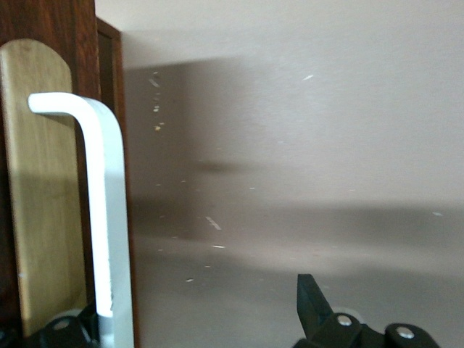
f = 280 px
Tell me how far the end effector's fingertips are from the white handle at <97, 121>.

11.1cm

